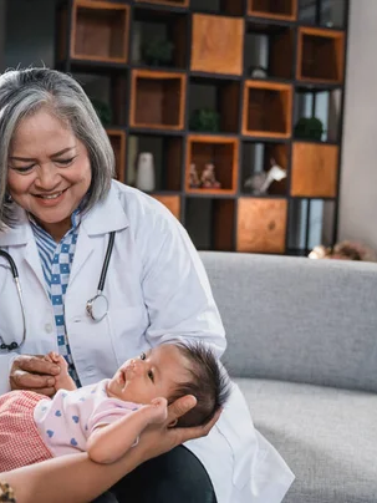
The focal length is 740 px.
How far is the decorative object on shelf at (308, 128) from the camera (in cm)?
482.0
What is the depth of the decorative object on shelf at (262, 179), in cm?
484.0
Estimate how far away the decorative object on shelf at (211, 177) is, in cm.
470.3
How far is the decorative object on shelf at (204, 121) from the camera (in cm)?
459.0
